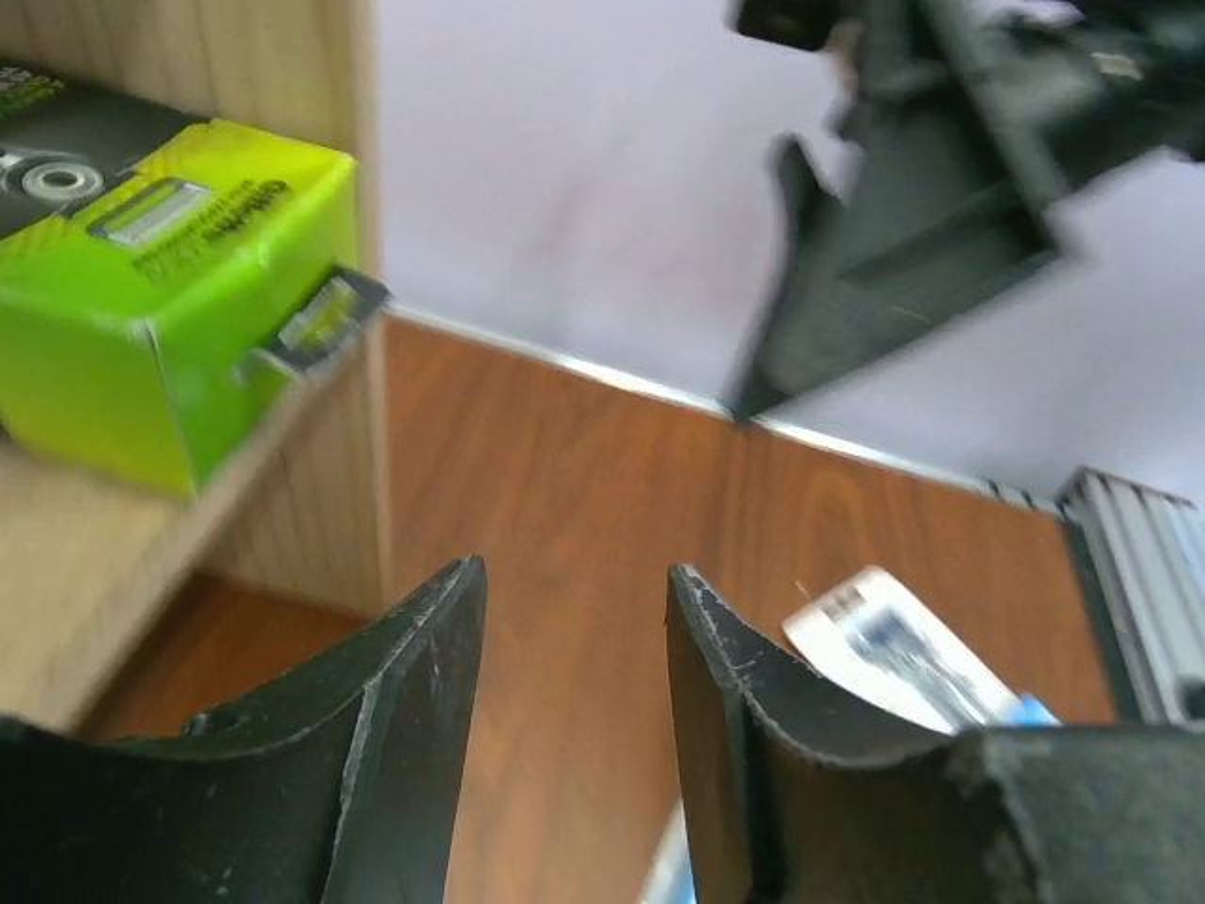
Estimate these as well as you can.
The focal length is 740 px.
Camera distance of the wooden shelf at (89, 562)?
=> About 17.3cm.
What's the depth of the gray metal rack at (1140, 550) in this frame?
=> About 57.2cm.
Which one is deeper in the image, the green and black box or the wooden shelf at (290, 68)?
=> The wooden shelf.
